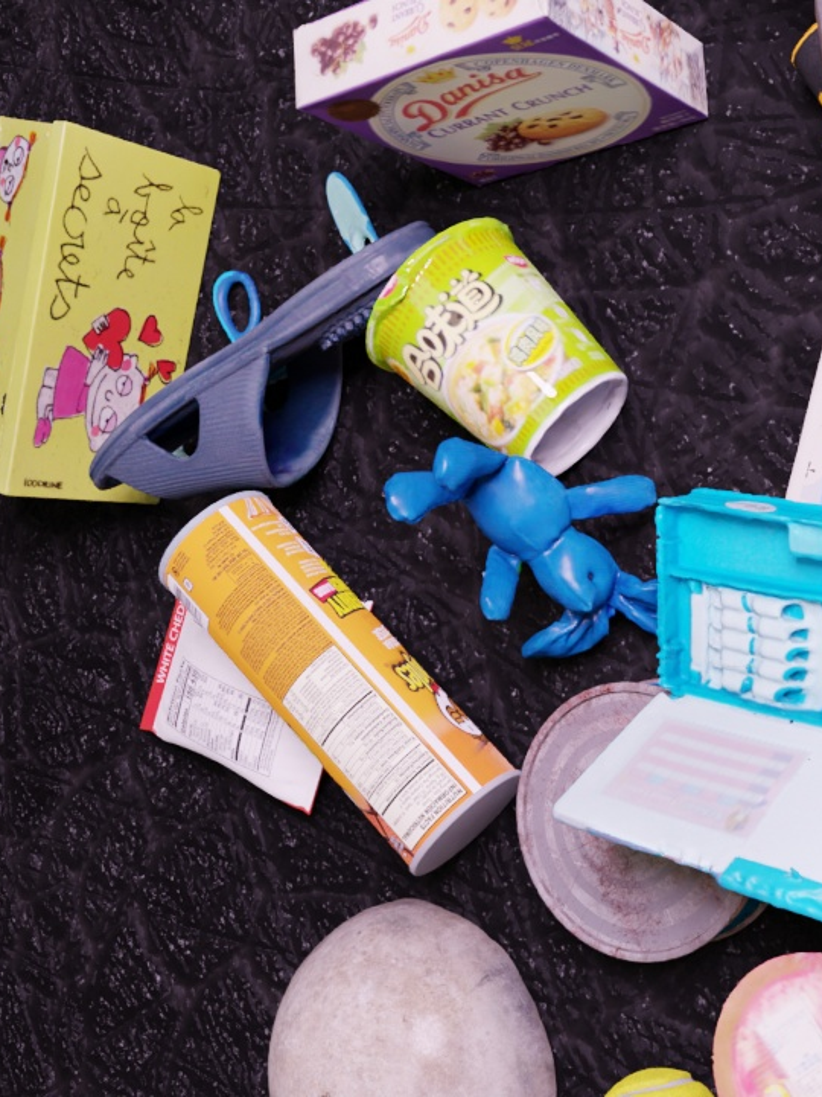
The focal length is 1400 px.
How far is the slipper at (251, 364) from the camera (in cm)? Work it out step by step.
Edges: (90, 478), (432, 234)
True size across the view ≈ 23.6 cm
Size in the image = √((432 − 90)² + (478 − 234)²) = 420 px
Depth = focal length × true size ÷ size in the image = 1400 × 23.6 ÷ 420 = 78.7 cm
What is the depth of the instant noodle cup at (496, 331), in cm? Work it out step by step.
Edges: (399, 267), (613, 423)
True size across the view ≈ 13.4 cm
Size in the image = √((613 − 399)² + (423 − 267)²) = 265 px
Depth = focal length × true size ÷ size in the image = 1400 × 13.4 ÷ 265 = 70.8 cm
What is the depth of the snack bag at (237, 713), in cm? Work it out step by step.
Edges: (163, 644), (309, 812)
True size across the view ≈ 13.3 cm
Size in the image = √((309 − 163)² + (812 − 644)²) = 223 px
Depth = focal length × true size ÷ size in the image = 1400 × 13.3 ÷ 223 = 83.5 cm
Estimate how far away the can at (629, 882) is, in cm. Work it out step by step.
Edges: (562, 704), (683, 957)
True size across the view ≈ 13.5 cm
Size in the image = √((683 − 562)² + (957 − 704)²) = 280 px
Depth = focal length × true size ÷ size in the image = 1400 × 13.5 ÷ 280 = 67.5 cm
